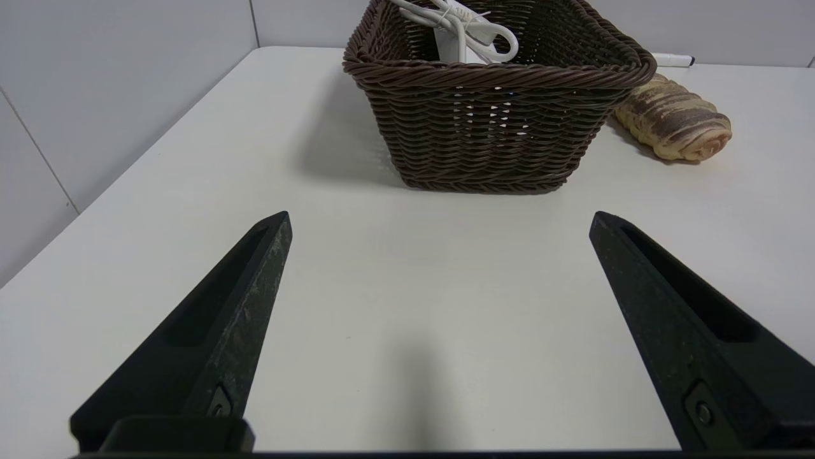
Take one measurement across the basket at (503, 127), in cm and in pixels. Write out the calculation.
True size ~ 16.4 cm
Edge pixels: (367, 97), (628, 97)
Size in the image = 628 - 367 = 261 px
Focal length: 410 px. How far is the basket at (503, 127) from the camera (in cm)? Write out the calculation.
Distance = focal length * true size / size in the image = 410 * 16.4 / 261 = 25.8 cm
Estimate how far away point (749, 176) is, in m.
0.360
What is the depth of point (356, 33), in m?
0.287
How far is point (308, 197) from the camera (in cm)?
33.1
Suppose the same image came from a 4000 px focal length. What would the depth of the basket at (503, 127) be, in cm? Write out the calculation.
Distance = focal length * true size / size in the image = 4000 * 16.4 / 261 = 251.3 cm
